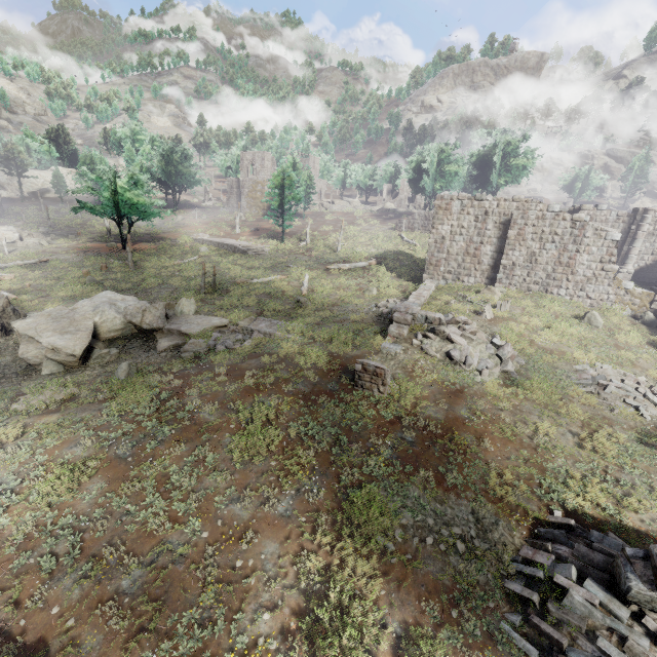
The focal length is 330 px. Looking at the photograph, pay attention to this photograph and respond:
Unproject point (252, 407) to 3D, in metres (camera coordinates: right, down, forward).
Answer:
(-2.68, 2.75, 11.51)

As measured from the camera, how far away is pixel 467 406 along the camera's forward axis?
1223cm

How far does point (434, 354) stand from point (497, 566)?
812 centimetres

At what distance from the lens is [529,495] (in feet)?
30.3

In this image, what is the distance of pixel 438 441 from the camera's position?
10727 millimetres

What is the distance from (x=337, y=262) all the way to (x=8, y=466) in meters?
25.8

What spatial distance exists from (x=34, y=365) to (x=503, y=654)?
19738 mm

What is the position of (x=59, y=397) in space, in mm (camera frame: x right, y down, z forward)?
(-9780, 2515, 11922)

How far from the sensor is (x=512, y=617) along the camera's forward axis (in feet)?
22.2

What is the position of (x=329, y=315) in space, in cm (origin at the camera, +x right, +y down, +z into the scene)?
(3, -78, 1997)

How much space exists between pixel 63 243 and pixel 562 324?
5523 centimetres

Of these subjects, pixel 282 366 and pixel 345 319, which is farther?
pixel 345 319

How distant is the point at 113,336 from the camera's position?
1800 centimetres

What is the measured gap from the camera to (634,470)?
10.2 m

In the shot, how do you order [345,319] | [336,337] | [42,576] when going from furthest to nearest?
[345,319] > [336,337] > [42,576]

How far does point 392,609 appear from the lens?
680cm

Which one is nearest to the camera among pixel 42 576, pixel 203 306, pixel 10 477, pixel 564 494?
pixel 42 576

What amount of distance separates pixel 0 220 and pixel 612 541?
82.1 m

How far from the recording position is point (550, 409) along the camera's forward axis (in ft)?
40.8

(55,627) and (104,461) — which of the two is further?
(104,461)

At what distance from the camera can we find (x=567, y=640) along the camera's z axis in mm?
6246

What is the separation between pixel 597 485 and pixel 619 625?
450 centimetres
